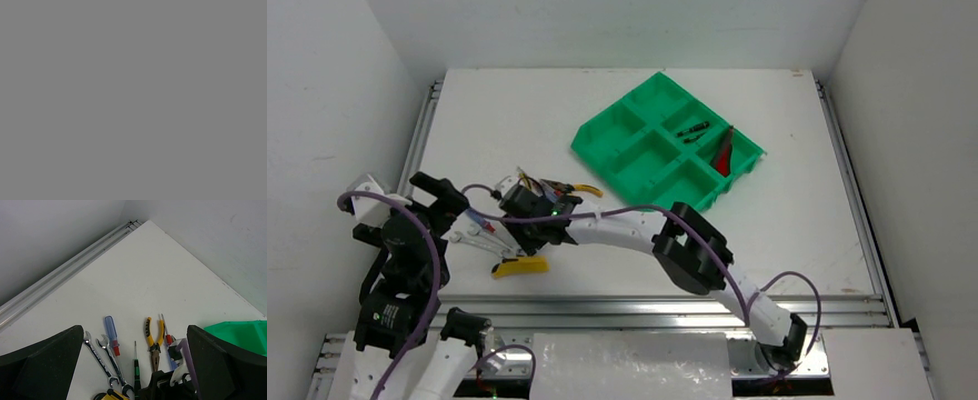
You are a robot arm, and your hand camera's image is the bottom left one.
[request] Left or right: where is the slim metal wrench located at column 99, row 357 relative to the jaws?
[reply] left
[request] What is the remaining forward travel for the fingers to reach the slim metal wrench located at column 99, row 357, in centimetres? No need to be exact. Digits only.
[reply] 9
